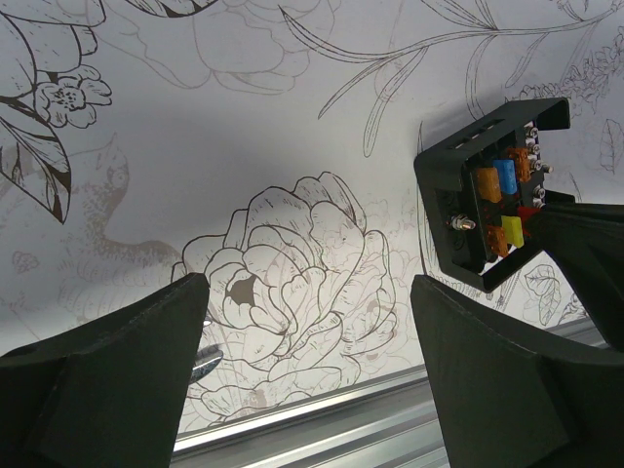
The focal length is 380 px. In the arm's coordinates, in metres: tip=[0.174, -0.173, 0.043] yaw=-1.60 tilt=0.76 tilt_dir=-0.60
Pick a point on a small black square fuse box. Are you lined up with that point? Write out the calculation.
Small black square fuse box: pixel (480, 177)
Going straight down, the gripper lands at: (261, 253)
Gap right in the picture ≈ 0.113 m
Gap up in the picture ≈ 0.034 m
Picture right, in the arm's axes = (cos(yaw), sin(yaw)) = (cos(-1.60), sin(-1.60)) = (-0.029, -1.000)
Picture up, in the arm's axes = (-sin(yaw), cos(yaw)) = (1.000, -0.029)
Move = gap right * picture right + gap up * picture up = 0.113 * (-0.029, -1.000) + 0.034 * (1.000, -0.029) = (0.031, -0.114) m
New position = tip + move = (0.174, -0.173) + (0.031, -0.114) = (0.205, -0.287) m
Distance to move = sqrt(0.031^2 + (-0.114)^2) = 0.118 m
Lined up (within 0.02 m)? 0.118 >= 0.02, so no
